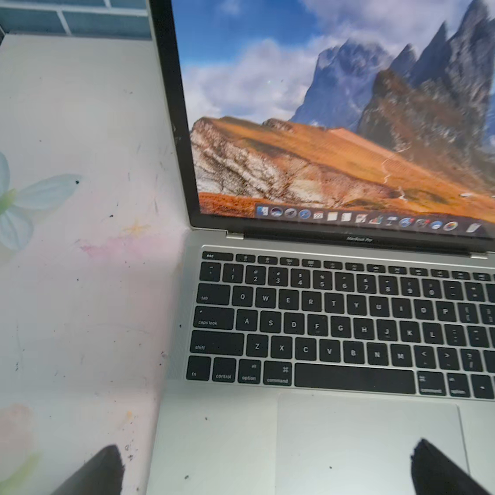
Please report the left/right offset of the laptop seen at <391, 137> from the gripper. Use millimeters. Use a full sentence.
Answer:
The lateral offset of the laptop seen at <391, 137> from the gripper fingertips is 82 mm right.
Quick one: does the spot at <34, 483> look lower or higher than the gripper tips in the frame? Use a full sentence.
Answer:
The spot at <34, 483> is lower in the frame.
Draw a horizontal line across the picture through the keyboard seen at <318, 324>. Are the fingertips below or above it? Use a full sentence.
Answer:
In the picture, the fingertips are below the keyboard seen at <318, 324>.
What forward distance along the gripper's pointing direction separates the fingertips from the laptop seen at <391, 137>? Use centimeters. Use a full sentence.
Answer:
Measured along the approach axis, the fingertips are short of the laptop seen at <391, 137> by 14.9 cm.
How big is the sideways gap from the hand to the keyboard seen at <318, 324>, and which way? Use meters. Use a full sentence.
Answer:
The lateral move that lines the hand up with the keyboard seen at <318, 324> is 0.042 m right.
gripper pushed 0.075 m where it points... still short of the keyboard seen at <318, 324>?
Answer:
Yep.
